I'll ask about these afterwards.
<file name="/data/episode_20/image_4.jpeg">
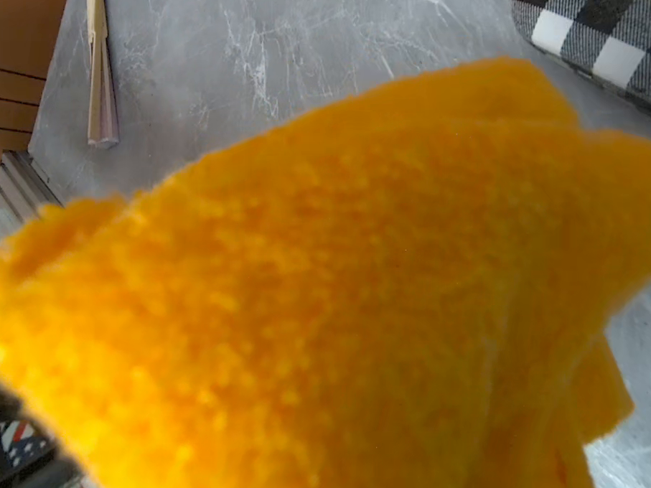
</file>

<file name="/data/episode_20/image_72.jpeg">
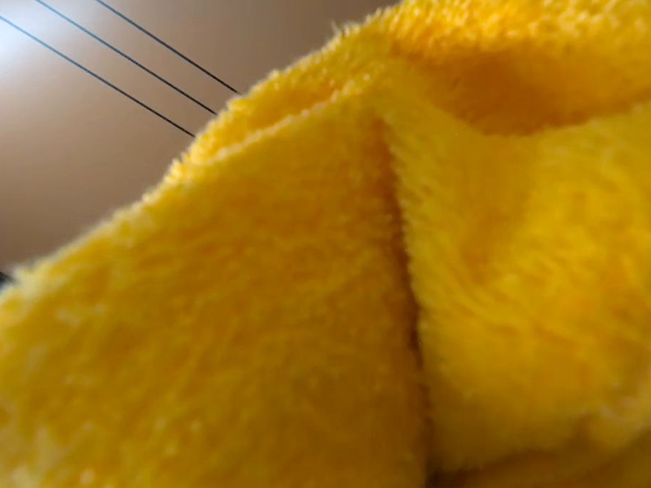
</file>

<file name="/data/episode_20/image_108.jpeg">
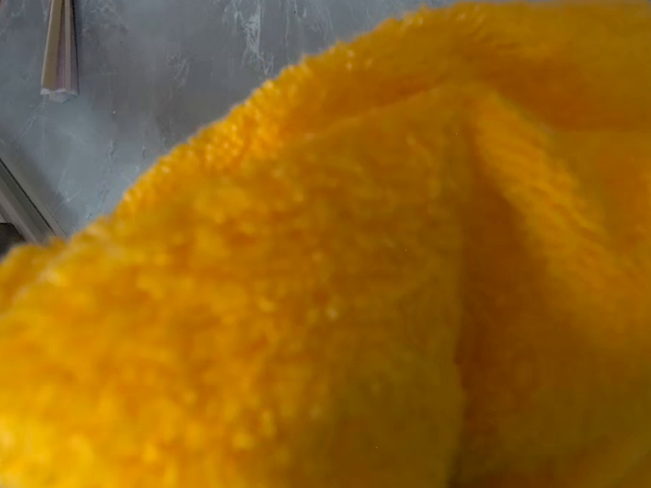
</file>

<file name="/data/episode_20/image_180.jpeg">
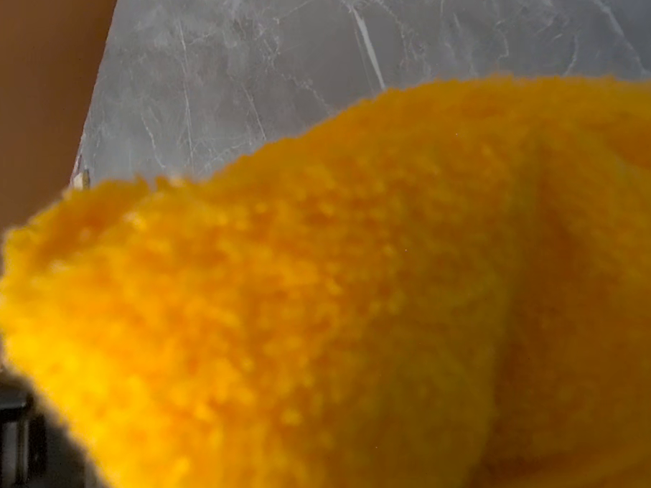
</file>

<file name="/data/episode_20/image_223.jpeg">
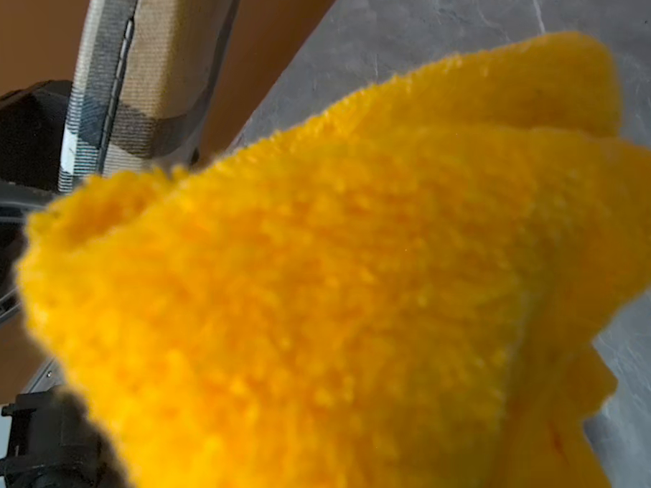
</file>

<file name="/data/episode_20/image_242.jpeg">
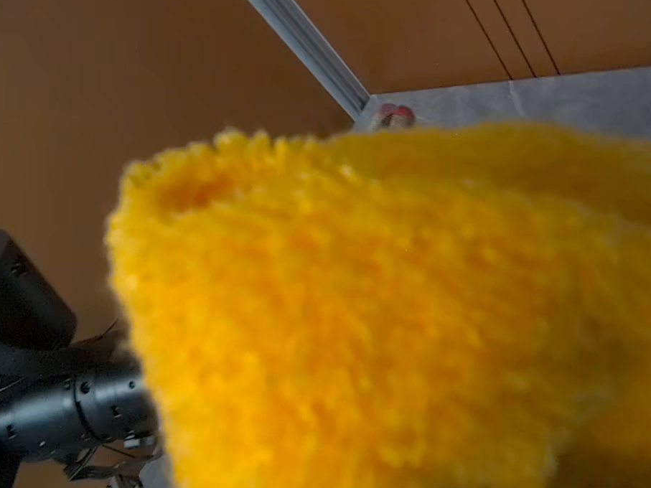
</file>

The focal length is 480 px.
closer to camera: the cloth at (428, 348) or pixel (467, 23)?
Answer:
That's the cloth at (428, 348).
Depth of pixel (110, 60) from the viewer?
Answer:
About 70.3 centimeters from the camera.
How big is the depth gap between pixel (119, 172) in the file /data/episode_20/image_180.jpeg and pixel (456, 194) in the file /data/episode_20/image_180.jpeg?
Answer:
About 51.4 centimeters further away.
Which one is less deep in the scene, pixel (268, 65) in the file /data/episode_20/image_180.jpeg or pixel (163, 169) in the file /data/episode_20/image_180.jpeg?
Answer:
Pixel (268, 65) in the file /data/episode_20/image_180.jpeg, I think.
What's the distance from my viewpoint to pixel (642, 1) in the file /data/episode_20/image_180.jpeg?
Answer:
I'd estimate 23.4 centimeters.
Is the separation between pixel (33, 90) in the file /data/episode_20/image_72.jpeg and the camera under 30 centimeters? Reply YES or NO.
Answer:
NO
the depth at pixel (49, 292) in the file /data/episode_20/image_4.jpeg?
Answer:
Roughly 5.3 centimeters.
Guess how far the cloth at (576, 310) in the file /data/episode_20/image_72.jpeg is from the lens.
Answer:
About 5.4 centimeters.
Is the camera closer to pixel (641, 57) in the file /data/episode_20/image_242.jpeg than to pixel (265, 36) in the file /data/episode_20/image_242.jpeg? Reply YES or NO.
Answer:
YES
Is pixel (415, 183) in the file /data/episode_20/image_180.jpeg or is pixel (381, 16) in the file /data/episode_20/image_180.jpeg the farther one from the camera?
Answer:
Pixel (381, 16) in the file /data/episode_20/image_180.jpeg, it's more distant.
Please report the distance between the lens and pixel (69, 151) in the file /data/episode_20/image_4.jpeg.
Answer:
Its depth is about 57.1 centimeters.
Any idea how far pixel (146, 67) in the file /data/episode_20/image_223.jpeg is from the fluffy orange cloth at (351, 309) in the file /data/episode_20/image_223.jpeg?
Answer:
Looks like 13.9 centimeters.
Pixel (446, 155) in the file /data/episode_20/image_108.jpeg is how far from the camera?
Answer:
Maybe 6.3 centimeters.
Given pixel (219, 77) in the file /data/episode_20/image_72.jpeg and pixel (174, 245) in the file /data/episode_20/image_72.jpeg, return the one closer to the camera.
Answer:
The nearer one is pixel (174, 245) in the file /data/episode_20/image_72.jpeg.
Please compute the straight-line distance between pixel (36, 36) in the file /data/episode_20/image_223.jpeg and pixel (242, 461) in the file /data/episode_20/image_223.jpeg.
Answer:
Straight line: 69.6 centimeters.
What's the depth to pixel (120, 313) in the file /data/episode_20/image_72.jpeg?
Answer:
Looks like 5.3 centimeters.
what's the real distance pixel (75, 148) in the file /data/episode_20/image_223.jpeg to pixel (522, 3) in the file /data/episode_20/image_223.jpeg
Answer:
Roughly 50.5 centimeters.
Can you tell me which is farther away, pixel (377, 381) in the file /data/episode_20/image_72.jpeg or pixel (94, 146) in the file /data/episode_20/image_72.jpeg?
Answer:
Pixel (94, 146) in the file /data/episode_20/image_72.jpeg sits farther back.
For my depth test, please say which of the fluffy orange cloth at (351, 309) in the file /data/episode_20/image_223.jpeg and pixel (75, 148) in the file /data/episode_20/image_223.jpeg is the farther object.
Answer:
Looks like pixel (75, 148) in the file /data/episode_20/image_223.jpeg.
